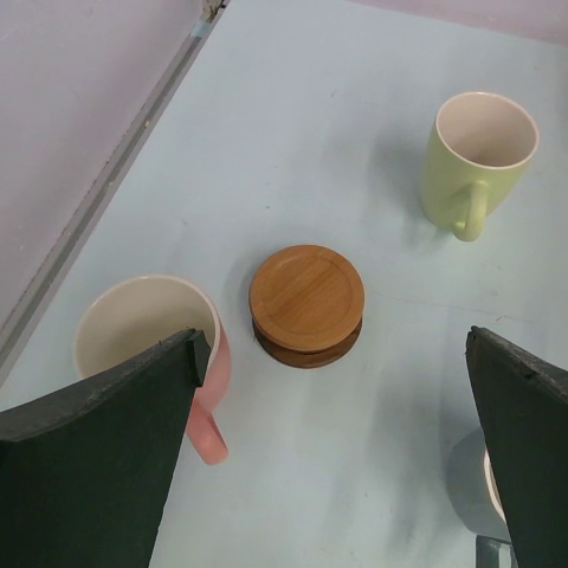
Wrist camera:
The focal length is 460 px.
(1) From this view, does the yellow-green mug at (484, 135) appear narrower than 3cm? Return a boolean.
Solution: false
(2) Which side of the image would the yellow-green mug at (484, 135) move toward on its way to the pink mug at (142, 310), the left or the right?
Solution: left
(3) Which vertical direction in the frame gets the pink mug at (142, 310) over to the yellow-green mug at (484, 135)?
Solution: up
